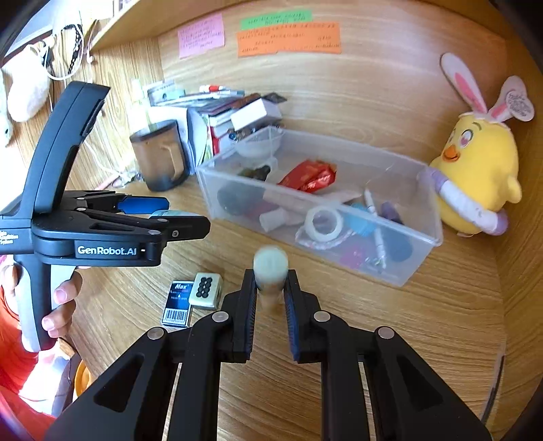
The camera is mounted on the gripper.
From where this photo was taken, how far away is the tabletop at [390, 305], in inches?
6.6 inches
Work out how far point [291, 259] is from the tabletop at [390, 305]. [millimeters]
115 millimeters
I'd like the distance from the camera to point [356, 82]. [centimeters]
27.6 centimeters
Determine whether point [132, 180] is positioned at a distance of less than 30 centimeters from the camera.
nope
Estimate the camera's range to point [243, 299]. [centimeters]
9.1 centimeters
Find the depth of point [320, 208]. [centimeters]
17.4 centimeters
